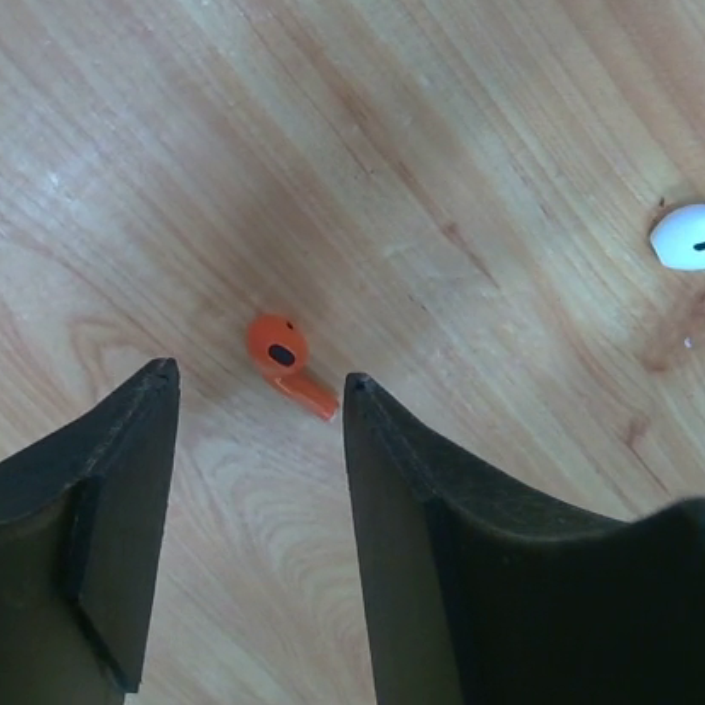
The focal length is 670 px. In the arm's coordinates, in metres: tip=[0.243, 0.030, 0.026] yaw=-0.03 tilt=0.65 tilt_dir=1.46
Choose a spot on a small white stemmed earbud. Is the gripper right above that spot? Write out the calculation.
Small white stemmed earbud: pixel (697, 237)
Going straight down, the gripper lands at: (253, 366)
Offset right in the image ≈ 0.100 m
Offset up in the image ≈ 0.034 m
Image right, in the arm's axes = (cos(yaw), sin(yaw)) = (cos(-0.03), sin(-0.03)) = (1.000, -0.030)
Image up, in the arm's axes = (-sin(yaw), cos(yaw)) = (0.030, 1.000)
Move = offset right * image right + offset up * image up = 0.100 * (1.000, -0.030) + 0.034 * (0.030, 1.000) = (0.101, 0.031) m
Target = tip + move = (0.243, 0.030) + (0.101, 0.031) = (0.344, 0.061) m
Length of the move = sqrt(0.101^2 + 0.031^2) = 0.106 m
Lined up (within 0.02 m)? 0.106 >= 0.02, so no
